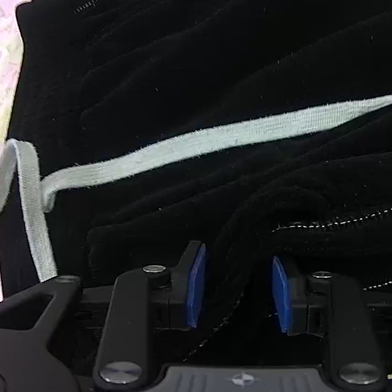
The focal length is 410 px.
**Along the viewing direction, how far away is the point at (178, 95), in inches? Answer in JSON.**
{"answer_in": 9.2}

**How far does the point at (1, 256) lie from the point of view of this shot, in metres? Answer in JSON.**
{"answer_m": 0.258}

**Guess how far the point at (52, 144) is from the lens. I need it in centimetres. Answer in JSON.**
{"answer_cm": 25.4}

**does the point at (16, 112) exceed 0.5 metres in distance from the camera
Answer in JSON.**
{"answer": false}

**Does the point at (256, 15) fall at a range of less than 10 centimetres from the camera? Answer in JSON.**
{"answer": false}

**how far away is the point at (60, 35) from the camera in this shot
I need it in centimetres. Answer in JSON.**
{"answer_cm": 27.3}

